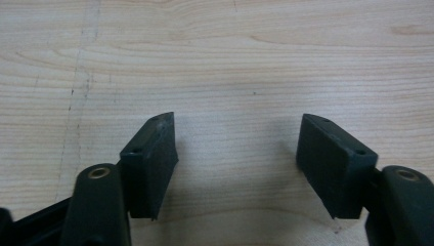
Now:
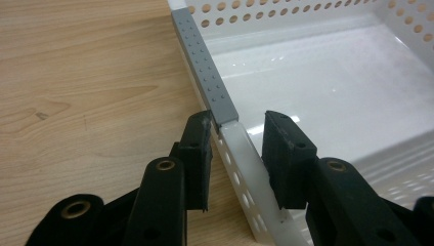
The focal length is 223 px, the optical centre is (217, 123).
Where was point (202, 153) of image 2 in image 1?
on the gripper
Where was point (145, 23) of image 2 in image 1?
out of view
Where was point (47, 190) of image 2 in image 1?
[196, 63]
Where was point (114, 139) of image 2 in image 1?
[268, 25]
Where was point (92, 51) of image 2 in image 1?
out of view
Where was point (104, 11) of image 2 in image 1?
out of view
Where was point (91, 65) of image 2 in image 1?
out of view
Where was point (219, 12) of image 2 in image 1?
out of view
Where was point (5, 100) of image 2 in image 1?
out of view
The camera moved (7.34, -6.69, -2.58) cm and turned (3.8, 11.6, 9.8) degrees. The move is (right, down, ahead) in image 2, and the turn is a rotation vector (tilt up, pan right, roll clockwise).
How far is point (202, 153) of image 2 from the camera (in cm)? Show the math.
In image 1: it moves with the camera, so can't triangulate
Depth by eye ≈ 7.8 cm
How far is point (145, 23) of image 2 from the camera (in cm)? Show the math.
In image 1: out of view, so can't triangulate
Depth by eye ≈ 23.7 cm
